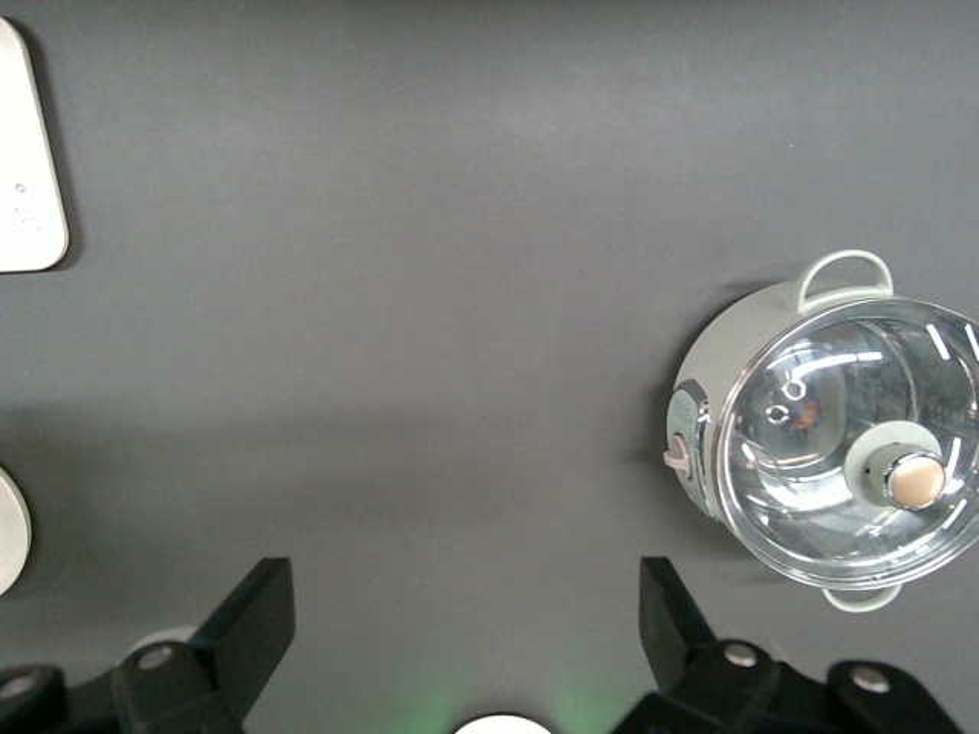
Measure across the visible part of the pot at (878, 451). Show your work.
Physical size ~ 23.7 cm
Edge pixels: (757, 555), (929, 304)
Apparent size = sqrt((929 - 757)**2 + (555 - 304)**2) = 304 px
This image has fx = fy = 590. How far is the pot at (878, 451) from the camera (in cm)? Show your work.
Depth = focal length * physical size / apparent size = 590 * 23.7 / 304 = 46.0 cm
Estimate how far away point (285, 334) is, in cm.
57.8
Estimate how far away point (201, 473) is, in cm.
61.2
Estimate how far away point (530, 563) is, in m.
0.633
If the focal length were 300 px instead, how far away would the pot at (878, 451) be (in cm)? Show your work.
Depth = focal length * physical size / apparent size = 300 * 23.7 / 304 = 23.4 cm
